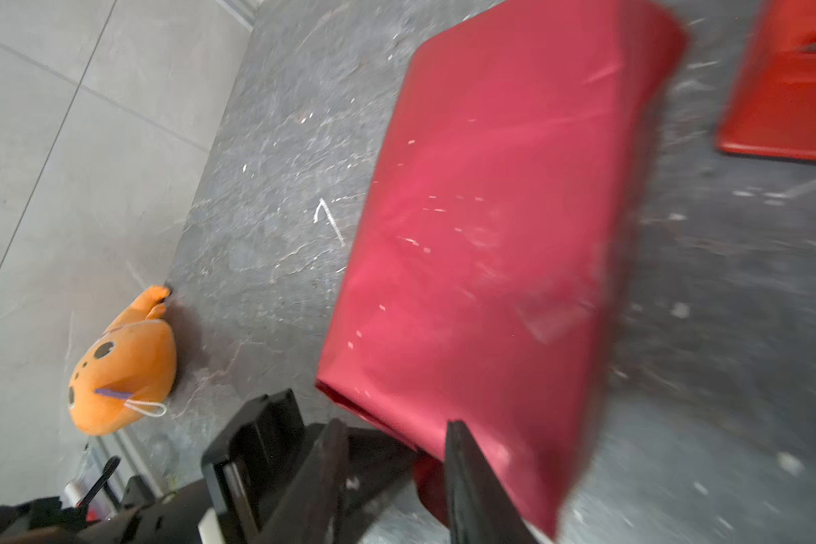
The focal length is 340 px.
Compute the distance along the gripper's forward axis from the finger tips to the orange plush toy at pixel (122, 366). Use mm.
Around 224 millimetres to go.
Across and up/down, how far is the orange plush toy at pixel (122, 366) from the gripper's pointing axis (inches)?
Shift 12.0 inches to the left and 8.0 inches down.
